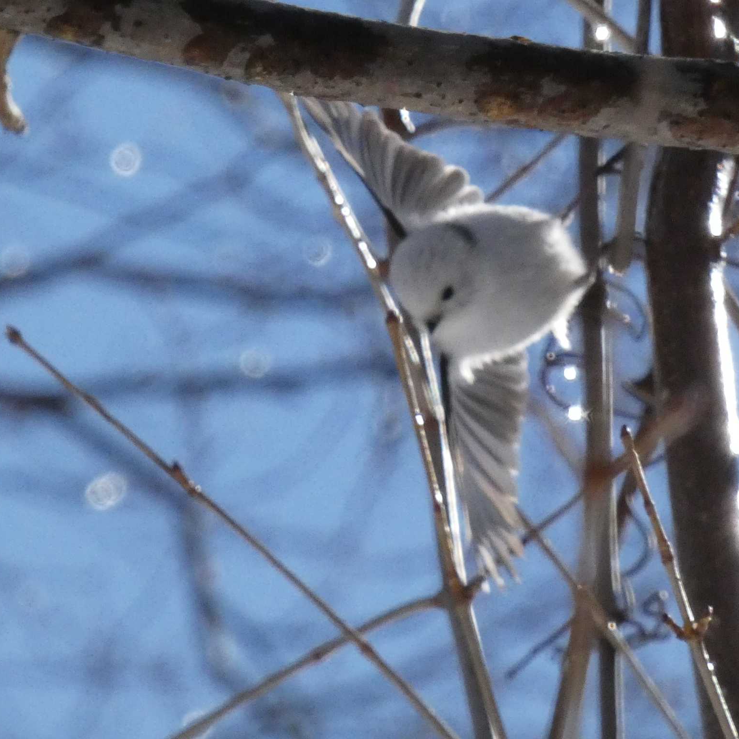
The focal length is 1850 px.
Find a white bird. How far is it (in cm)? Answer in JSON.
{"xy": [470, 303], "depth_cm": 53.4}
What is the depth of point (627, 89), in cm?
31.8
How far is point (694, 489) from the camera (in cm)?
38.4
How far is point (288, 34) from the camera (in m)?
0.314
